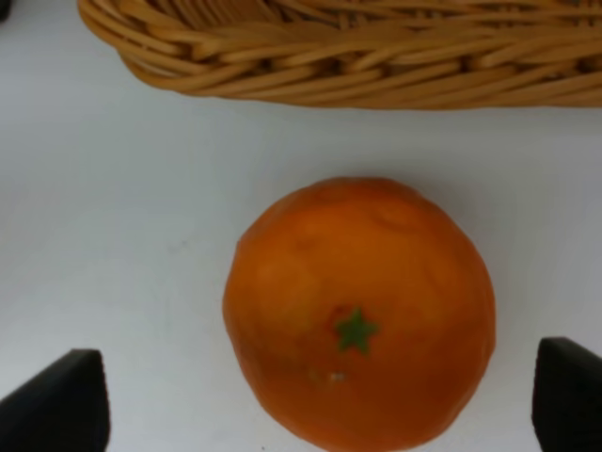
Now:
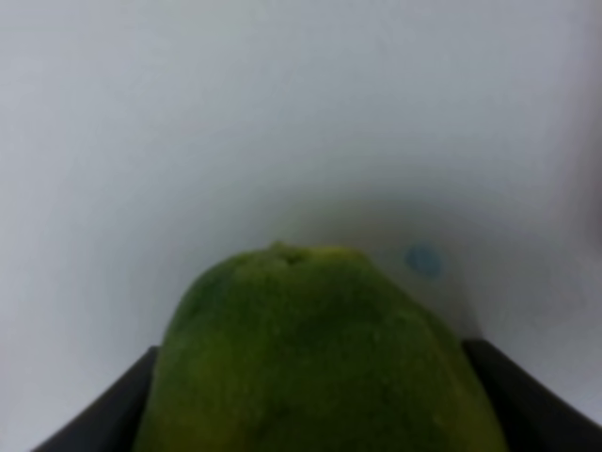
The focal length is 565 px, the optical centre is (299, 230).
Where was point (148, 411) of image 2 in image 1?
on the gripper
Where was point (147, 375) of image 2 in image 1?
on the gripper
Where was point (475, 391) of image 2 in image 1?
on the gripper
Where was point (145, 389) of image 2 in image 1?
on the gripper
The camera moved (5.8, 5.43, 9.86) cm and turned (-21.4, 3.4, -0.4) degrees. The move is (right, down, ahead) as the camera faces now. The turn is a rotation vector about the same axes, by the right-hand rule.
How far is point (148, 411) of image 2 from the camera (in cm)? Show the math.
Same point in image 1: it moves with the camera, so can't triangulate
Estimated depth ≈ 8.9 cm
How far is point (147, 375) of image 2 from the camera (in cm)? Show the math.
Same point in image 1: it moves with the camera, so can't triangulate
Estimated depth ≈ 10.2 cm
